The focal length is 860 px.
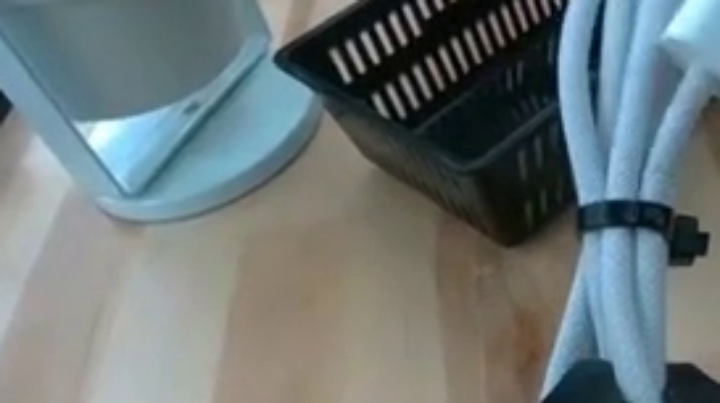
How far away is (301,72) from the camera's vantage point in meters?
0.31

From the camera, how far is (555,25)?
1.197 feet

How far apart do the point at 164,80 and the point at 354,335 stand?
0.395 ft

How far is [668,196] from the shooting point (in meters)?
0.11

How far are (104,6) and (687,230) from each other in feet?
0.80

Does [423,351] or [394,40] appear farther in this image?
[394,40]

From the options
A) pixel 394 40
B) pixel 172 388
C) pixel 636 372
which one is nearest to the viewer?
pixel 636 372

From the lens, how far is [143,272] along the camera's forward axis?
339 millimetres

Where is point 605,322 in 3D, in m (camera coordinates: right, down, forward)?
(0.031, 0.015, 0.104)

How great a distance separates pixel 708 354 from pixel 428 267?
100 mm

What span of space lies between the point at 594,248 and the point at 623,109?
19mm

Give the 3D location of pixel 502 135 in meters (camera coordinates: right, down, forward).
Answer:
(0.056, -0.026, 0.332)

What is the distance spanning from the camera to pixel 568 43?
0.398ft

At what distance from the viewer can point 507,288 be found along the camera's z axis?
0.898ft

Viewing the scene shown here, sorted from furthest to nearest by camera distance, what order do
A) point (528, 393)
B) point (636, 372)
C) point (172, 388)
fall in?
point (172, 388)
point (528, 393)
point (636, 372)

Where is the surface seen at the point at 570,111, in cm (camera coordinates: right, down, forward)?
(3.0, -1.3, 11.8)

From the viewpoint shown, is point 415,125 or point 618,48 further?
point 415,125

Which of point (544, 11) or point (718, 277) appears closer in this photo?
point (718, 277)

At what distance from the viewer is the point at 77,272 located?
1.156 feet

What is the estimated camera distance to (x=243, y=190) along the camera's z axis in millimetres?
353

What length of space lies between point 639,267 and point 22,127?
0.39 m

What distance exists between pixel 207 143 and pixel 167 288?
0.07m

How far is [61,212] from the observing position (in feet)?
1.26
